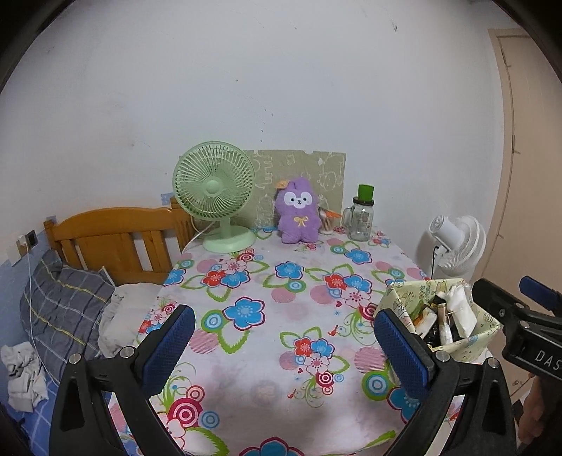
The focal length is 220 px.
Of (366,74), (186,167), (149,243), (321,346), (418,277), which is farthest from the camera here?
(149,243)

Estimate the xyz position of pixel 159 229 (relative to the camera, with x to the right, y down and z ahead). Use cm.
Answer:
(-47.2, -6.1, 72.6)

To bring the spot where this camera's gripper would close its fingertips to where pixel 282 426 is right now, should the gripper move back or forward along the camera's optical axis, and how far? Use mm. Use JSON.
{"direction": "forward", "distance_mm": 82}

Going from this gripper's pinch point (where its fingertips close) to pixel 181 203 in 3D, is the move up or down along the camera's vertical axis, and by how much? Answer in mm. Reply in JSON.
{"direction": "up", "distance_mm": 145}

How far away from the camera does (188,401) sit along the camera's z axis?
233 mm

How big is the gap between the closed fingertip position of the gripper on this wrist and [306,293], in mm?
350

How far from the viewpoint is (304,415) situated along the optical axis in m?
0.227

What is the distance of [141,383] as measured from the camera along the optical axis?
2.11 inches

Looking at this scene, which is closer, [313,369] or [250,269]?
[313,369]

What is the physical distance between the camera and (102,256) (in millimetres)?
743

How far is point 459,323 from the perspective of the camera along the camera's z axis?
24.7cm

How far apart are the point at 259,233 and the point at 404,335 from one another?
0.691 meters

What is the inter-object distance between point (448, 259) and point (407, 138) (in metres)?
0.535

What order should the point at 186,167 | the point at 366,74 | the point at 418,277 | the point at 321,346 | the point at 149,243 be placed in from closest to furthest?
the point at 321,346, the point at 186,167, the point at 418,277, the point at 366,74, the point at 149,243

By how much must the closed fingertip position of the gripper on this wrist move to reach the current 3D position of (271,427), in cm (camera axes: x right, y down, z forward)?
(-1.5, 20.7, 7.9)

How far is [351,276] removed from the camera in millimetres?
524

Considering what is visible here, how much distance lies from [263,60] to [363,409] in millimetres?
921

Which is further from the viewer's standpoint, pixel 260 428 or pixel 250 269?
pixel 250 269

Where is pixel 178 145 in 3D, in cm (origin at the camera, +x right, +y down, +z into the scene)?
(-36.2, -34.5, 63.1)

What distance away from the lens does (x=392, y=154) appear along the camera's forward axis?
71.2 cm

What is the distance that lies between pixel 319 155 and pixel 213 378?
2.340 feet

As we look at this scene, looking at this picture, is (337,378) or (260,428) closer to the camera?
(260,428)

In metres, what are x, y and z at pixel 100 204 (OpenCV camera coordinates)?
(-0.778, -0.173, 0.667)

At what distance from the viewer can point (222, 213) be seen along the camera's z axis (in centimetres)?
55.7

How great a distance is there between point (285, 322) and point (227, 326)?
4.34 inches

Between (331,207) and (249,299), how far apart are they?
0.499m

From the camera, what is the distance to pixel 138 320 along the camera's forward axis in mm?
463
